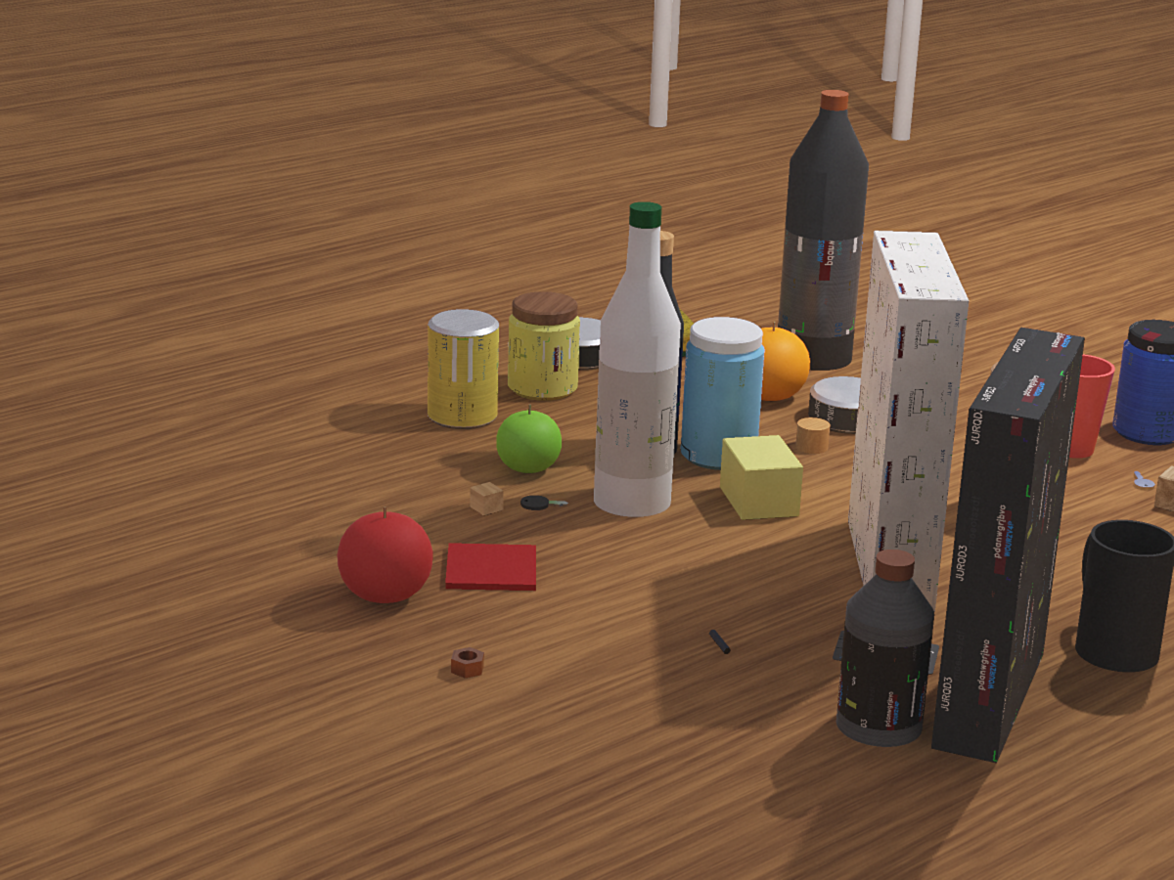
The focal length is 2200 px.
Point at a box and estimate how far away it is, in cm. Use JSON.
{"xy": [907, 404], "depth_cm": 188.6}
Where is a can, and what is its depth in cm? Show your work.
Location: (463, 369)
Opposite edges: (463, 310), (463, 428)
Span in the image = 428 - 310 = 118 px
Actual span ≈ 12.4 cm
Depth = focal length · actual span / span in the image = 2200 · 12.4 / 118 = 231.2 cm
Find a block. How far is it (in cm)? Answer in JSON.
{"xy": [761, 477], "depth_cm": 211.4}
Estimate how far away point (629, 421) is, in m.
2.09
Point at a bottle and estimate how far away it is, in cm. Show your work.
Location: (637, 380)
Opposite edges: (632, 516), (645, 202)
Span in the image = √((645 - 632)² + (516 - 202)²) = 314 px
Actual span ≈ 30.8 cm
Depth = focal length · actual span / span in the image = 2200 · 30.8 / 314 = 215.8 cm
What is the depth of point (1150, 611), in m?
1.85
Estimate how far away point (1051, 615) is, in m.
1.97
